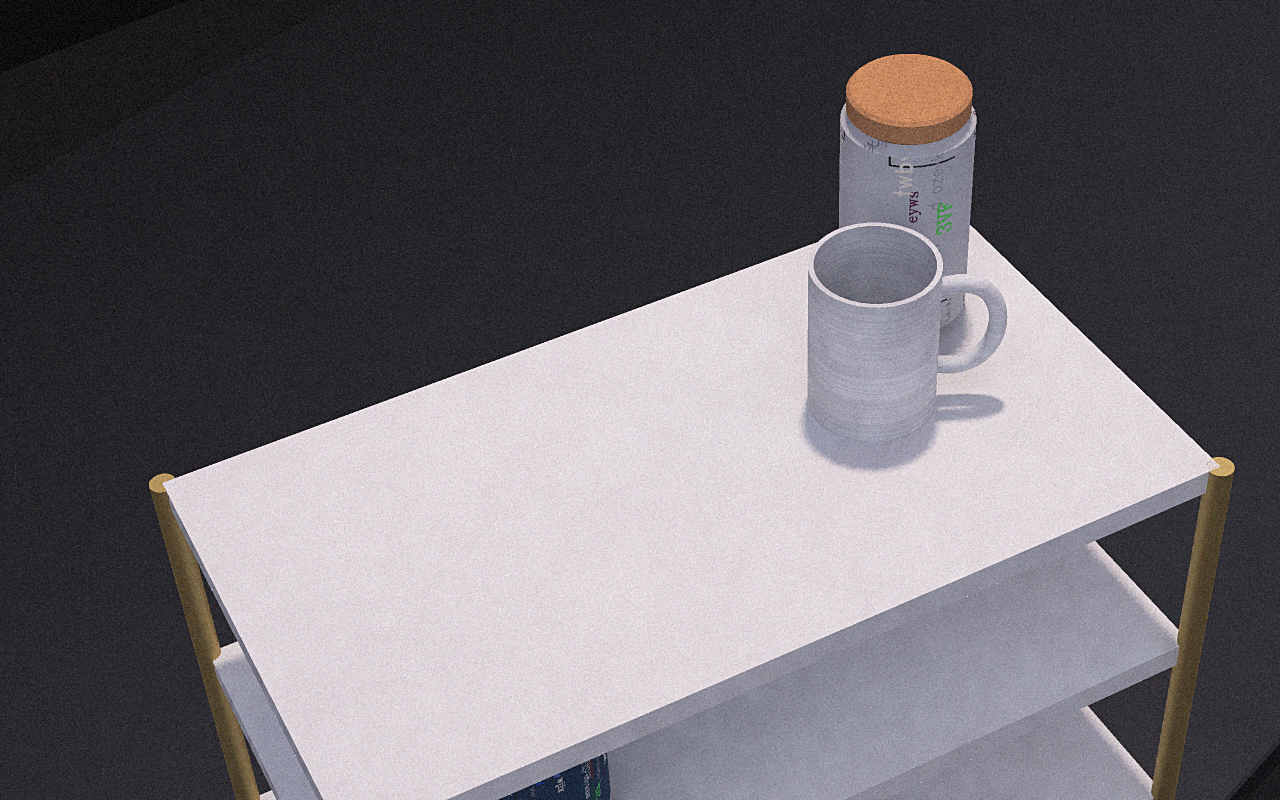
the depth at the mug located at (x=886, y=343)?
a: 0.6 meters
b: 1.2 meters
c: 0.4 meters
b: 1.2 meters
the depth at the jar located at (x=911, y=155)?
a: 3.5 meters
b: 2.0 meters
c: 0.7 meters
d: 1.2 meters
d: 1.2 meters
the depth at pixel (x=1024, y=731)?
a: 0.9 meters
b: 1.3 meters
b: 1.3 meters
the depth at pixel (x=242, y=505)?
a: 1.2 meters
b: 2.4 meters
a: 1.2 meters
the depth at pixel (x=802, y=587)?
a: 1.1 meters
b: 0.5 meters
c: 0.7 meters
a: 1.1 meters
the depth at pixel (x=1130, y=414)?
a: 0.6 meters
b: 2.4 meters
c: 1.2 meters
c: 1.2 meters
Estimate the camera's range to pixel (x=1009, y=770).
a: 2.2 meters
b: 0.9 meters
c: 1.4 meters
c: 1.4 meters
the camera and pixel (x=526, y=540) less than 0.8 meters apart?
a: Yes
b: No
b: No
